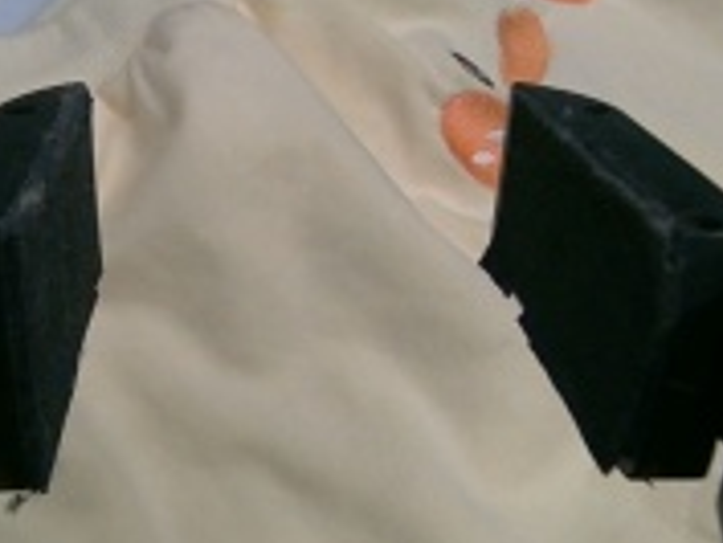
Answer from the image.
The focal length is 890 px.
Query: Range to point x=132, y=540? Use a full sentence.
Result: The distance from the camera to point x=132, y=540 is 19.1 centimetres.
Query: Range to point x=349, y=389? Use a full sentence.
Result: The distance from the camera to point x=349, y=389 is 20.9 centimetres.
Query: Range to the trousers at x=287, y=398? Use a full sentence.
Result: The distance from the camera to the trousers at x=287, y=398 is 20.7 centimetres.
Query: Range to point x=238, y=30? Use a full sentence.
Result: The distance from the camera to point x=238, y=30 is 21.8 centimetres.
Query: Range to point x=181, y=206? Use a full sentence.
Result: The distance from the camera to point x=181, y=206 is 20.2 centimetres.
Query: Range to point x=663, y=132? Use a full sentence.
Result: The distance from the camera to point x=663, y=132 is 28.8 centimetres.
